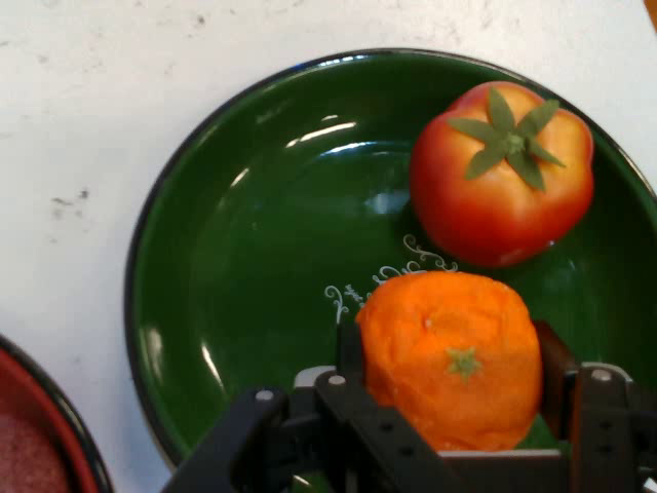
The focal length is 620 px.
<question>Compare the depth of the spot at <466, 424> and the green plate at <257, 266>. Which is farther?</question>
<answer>The green plate at <257, 266>.</answer>
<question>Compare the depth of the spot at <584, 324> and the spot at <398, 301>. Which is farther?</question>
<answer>The spot at <584, 324>.</answer>
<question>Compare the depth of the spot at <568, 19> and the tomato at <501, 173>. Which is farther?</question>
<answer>The spot at <568, 19>.</answer>
